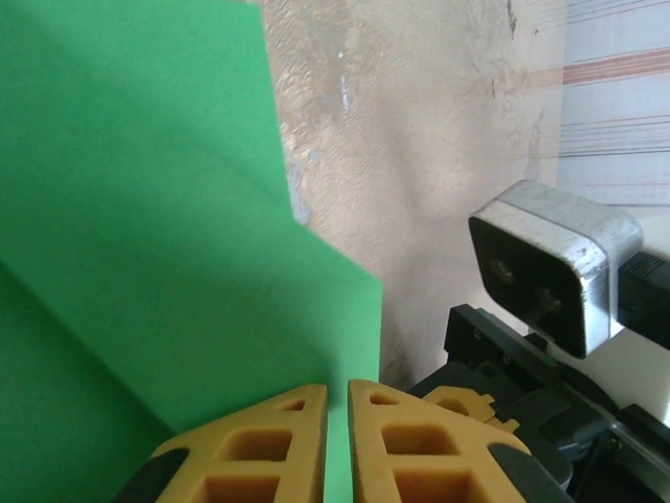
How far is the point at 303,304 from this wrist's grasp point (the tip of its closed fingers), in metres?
0.024

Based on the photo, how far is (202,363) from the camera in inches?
3.24

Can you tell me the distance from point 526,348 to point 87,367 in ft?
0.474

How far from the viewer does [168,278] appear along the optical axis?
0.077m

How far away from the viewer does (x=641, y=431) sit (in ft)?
0.408

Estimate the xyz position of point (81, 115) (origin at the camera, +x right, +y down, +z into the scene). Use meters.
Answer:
(-0.040, -0.021, 0.065)

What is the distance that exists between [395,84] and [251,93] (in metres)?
0.079

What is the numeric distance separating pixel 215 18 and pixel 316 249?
57 millimetres

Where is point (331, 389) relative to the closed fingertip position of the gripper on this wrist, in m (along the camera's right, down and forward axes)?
(-0.001, 0.003, 0.015)

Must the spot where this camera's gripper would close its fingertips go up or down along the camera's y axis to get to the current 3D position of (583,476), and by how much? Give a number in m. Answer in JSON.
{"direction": "down", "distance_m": 0.038}

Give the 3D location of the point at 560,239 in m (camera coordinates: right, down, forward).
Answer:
(0.059, -0.002, 0.104)

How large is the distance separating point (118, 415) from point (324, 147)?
0.085 m

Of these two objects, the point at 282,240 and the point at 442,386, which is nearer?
the point at 282,240

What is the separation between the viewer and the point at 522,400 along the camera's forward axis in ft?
0.437

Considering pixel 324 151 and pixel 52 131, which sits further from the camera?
pixel 324 151

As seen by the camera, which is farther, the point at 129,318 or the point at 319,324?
the point at 319,324

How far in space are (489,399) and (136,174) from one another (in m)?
0.127

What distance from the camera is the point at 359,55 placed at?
13.3 cm

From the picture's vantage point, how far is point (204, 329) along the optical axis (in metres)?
0.083

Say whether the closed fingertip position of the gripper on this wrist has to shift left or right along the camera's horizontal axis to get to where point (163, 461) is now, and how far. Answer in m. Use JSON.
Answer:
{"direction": "left", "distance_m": 0.026}

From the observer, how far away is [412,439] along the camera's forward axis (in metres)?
0.073

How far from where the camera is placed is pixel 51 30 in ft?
0.200

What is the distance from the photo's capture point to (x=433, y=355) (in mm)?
210

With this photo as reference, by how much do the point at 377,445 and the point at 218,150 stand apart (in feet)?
0.208

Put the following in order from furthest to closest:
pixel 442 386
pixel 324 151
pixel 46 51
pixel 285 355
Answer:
pixel 442 386 → pixel 324 151 → pixel 285 355 → pixel 46 51

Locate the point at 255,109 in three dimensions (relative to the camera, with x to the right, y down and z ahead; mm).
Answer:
(-17, -32, 95)

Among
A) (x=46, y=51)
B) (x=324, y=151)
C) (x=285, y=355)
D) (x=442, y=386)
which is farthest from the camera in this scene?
(x=442, y=386)
